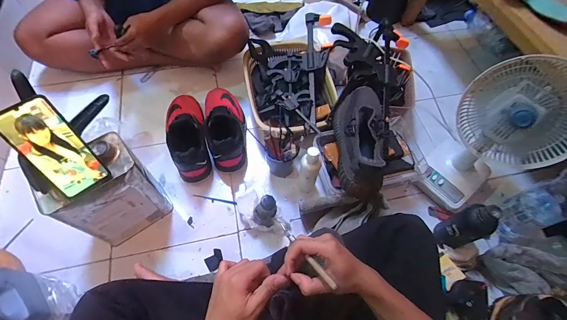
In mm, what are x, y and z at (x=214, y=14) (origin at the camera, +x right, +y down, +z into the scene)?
(-192, -403, 805)

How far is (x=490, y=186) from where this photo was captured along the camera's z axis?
32.16 inches

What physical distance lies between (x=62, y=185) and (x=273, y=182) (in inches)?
17.87

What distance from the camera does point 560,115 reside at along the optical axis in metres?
0.596

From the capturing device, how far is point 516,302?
561mm

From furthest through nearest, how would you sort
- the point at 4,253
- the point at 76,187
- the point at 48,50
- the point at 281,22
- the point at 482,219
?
the point at 281,22 > the point at 48,50 > the point at 4,253 > the point at 482,219 > the point at 76,187

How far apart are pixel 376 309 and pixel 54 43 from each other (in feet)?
3.396

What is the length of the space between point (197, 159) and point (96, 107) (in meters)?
0.229

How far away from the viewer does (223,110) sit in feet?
2.618

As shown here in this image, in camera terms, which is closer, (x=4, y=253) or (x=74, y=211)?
(x=74, y=211)

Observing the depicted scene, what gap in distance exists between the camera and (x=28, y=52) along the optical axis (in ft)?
2.669

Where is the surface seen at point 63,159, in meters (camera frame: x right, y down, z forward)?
(-0.360, -0.001, 0.474)

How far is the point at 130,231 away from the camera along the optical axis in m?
0.671

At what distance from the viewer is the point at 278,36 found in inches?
40.49

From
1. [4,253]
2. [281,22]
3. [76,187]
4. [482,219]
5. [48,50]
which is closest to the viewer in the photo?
[76,187]

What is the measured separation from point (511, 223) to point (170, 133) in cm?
83.6

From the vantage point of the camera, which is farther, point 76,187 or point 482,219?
point 482,219

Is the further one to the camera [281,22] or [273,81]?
[281,22]

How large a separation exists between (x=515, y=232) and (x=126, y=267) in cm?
92.4

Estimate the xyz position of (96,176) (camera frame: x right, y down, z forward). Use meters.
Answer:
(-0.329, 0.028, 0.508)

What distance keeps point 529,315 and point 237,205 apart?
2.025ft

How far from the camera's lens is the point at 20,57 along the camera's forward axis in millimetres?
885

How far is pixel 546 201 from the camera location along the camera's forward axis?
25.84 inches
